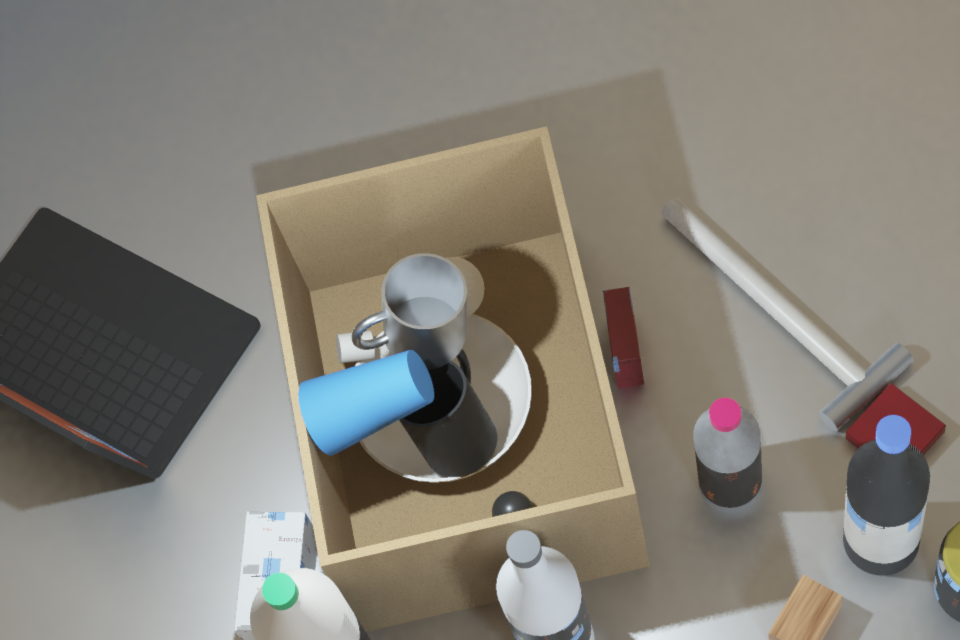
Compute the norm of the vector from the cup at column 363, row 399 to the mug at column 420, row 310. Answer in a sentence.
In the real scene, the cup at column 363, row 399 and the mug at column 420, row 310 are separated by 0.5 feet, point to point.
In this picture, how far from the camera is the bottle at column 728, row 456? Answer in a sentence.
The estimated depth of the bottle at column 728, row 456 from the camera is 6.9 feet.
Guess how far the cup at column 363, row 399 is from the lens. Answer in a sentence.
The distance from the camera to the cup at column 363, row 399 is 6.8 feet.
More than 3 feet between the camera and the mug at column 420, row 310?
yes
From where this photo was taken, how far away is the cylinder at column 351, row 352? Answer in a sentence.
The estimated depth of the cylinder at column 351, row 352 from the camera is 7.4 feet.
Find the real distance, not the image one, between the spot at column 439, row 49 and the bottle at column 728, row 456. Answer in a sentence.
Going straight from the spot at column 439, row 49 to the bottle at column 728, row 456 covers 2.2 feet.
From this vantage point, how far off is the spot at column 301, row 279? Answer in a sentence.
From where the picture was taken, the spot at column 301, row 279 is about 7.7 feet away.
